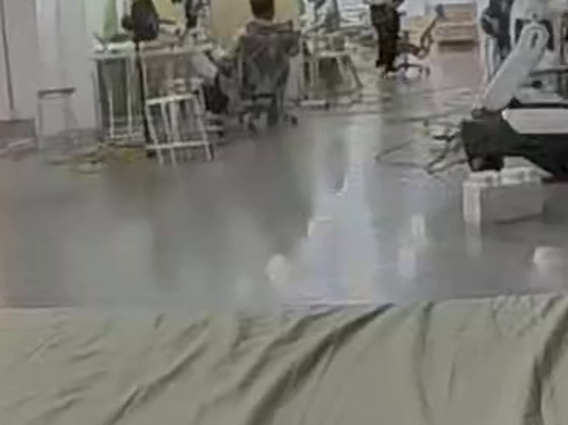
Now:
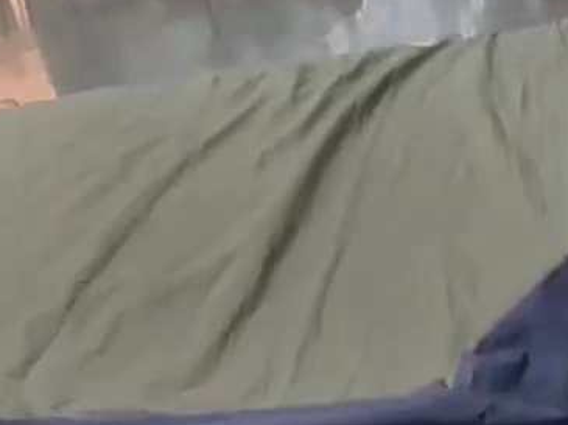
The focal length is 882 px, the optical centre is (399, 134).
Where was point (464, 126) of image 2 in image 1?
[394, 401]
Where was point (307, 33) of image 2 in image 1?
[249, 257]
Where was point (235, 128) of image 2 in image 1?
[176, 375]
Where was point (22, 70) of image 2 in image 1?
out of view
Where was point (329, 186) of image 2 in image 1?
out of view
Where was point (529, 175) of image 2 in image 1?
out of view
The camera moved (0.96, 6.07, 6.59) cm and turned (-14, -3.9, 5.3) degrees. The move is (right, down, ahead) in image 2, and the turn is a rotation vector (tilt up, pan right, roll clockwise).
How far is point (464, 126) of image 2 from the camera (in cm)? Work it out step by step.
Match in image 1: (394, 401)
Lens distortion: too large to triangulate
Estimated depth ≈ 89.1 cm
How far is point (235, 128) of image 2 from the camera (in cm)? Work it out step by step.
Match in image 1: (176, 375)
Lens distortion: too large to triangulate
Estimated depth ≈ 100.5 cm
